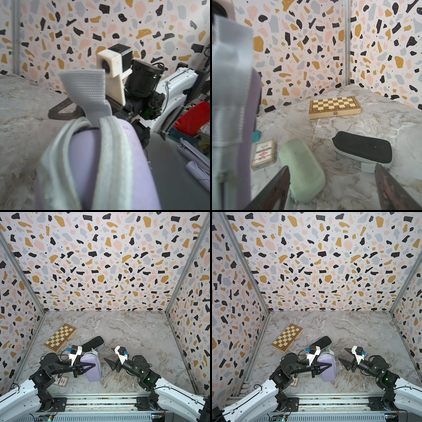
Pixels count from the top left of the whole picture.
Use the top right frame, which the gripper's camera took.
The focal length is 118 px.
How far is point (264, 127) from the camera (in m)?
0.514
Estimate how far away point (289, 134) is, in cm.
46.8
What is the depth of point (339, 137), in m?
0.377
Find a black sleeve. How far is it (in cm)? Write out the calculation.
Position in the image: (362, 149)
Endpoints: (334, 147), (392, 159)
Apparent size = sqrt((392 - 334)**2 + (159 - 147)**2) = 59 px
Physical size ~ 16.0 cm
Distance = focal length * physical size / apparent size = 118 * 16.0 / 59 = 32.0 cm
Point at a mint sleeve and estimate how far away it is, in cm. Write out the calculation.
Position in the image: (303, 169)
Endpoints: (293, 138), (312, 198)
Apparent size = sqrt((312 - 293)**2 + (198 - 138)**2) = 63 px
Physical size ~ 17.0 cm
Distance = focal length * physical size / apparent size = 118 * 17.0 / 63 = 31.8 cm
